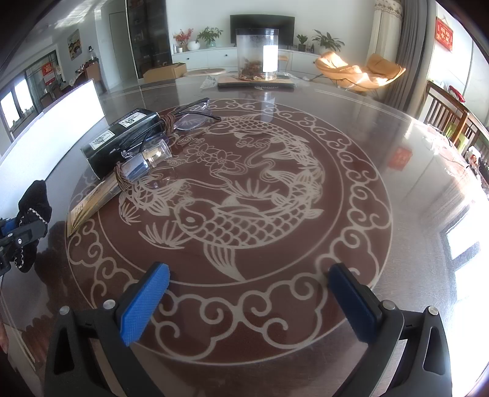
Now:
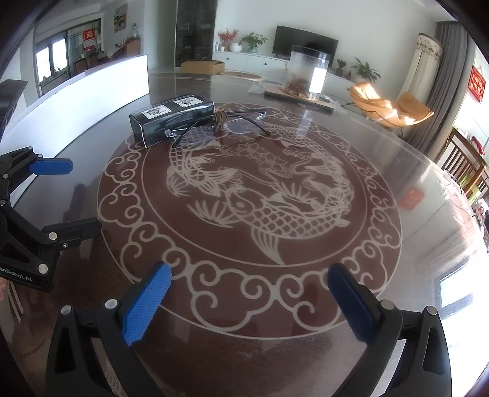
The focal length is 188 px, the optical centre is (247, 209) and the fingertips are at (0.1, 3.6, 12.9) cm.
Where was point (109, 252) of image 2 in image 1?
[82, 294]
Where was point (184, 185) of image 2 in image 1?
[134, 210]
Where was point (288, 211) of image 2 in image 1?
[245, 214]
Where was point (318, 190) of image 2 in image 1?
[279, 181]
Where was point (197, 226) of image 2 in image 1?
[150, 253]
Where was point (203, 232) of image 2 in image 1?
[155, 258]
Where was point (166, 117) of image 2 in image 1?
[110, 143]
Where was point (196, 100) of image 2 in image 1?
[140, 115]
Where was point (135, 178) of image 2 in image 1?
[93, 213]
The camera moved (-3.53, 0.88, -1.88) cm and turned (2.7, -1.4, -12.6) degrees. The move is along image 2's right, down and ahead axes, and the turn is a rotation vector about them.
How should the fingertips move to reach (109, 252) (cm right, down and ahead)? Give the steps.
In image 1: (82, 294)
Lens distortion: too large to triangulate
Depth by eye ≈ 11.4 cm
Right of the camera ≈ -10.7 cm
Down from the camera ≈ 3.3 cm
From the fingertips = (right, down, depth) - fingertips = (-10.7, 3.3, 11.4) - (0.1, 3.6, 12.9) = (-10.8, -0.3, -1.5) cm
Would the fingertips close on that exact spot? no
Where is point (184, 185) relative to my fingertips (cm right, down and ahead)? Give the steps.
In image 1: (134, 210)
Lens distortion: too large to triangulate
Depth by eye ≈ 16.4 cm
Right of the camera ≈ -5.8 cm
Down from the camera ≈ -2.2 cm
From the fingertips = (right, down, depth) - fingertips = (-5.8, -2.2, 16.4) - (0.1, 3.6, 12.9) = (-5.9, -5.8, 3.5) cm
Would the fingertips close on that exact spot? no
